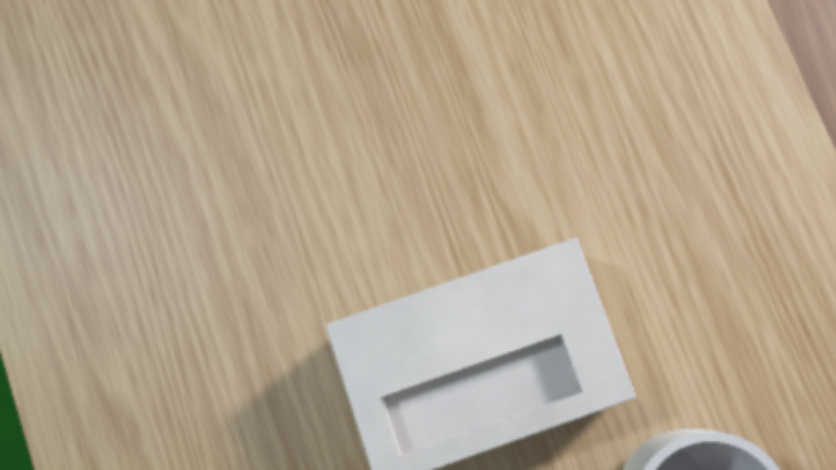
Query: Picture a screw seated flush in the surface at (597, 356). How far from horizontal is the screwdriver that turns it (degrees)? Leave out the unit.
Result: 90
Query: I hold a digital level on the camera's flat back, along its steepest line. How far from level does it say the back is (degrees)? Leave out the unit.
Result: 12
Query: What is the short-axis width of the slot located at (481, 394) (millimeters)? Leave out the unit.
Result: 28
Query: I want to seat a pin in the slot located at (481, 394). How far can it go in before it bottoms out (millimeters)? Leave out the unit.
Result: 10
